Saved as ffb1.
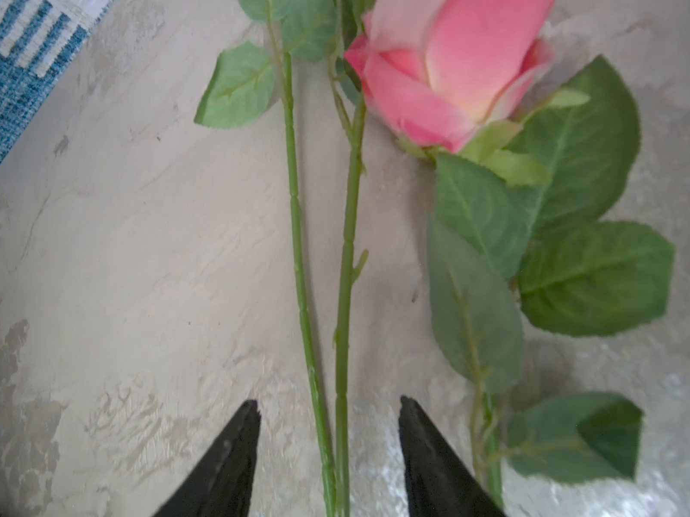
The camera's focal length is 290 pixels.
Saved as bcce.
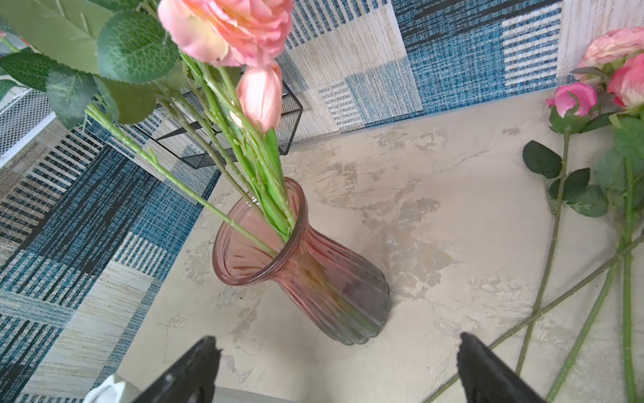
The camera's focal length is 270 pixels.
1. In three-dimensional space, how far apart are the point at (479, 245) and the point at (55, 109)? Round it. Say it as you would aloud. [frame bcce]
forty-two centimetres
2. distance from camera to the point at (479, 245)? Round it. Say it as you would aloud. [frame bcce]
thirty-four centimetres
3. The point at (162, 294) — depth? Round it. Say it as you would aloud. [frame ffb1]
nineteen centimetres
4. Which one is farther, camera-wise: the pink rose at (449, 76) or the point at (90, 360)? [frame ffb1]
the point at (90, 360)
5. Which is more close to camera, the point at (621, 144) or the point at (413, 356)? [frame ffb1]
the point at (621, 144)
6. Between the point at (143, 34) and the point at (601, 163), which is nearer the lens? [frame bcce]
the point at (143, 34)
